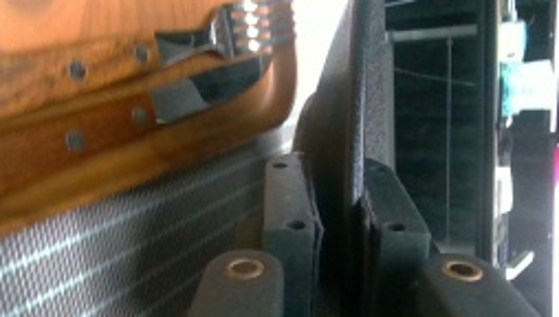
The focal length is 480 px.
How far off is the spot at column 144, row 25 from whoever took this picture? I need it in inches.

6.8 in.

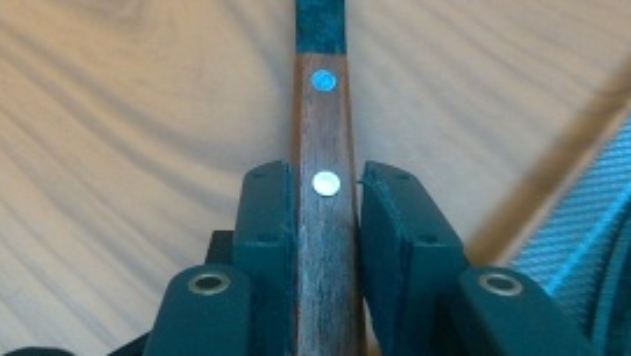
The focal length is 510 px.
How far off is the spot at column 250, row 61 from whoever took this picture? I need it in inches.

5.6 in.

